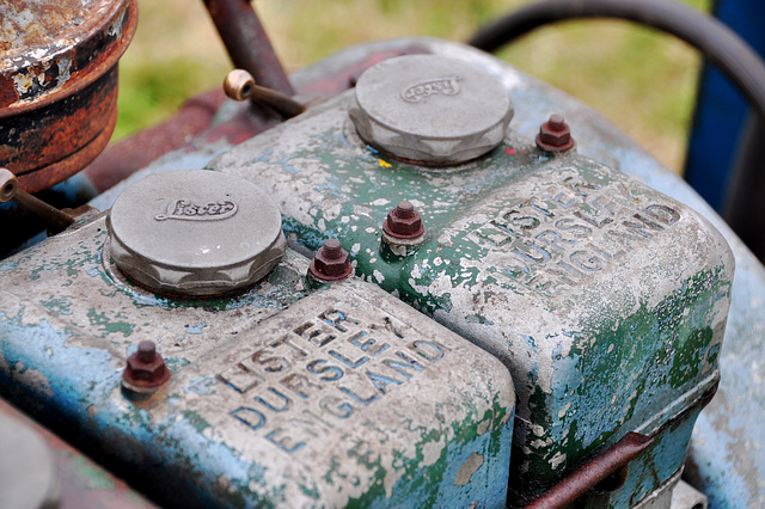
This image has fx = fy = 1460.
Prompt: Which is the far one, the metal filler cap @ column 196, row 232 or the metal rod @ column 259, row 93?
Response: That would be the metal rod.

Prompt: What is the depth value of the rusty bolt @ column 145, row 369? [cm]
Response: Estimated at 56.4 cm.

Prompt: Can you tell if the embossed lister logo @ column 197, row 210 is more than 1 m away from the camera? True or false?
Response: False.

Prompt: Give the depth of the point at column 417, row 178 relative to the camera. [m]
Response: 0.689 m.

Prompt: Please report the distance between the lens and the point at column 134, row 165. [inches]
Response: Approximately 33.0 in.

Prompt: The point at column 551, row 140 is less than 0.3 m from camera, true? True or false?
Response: False.

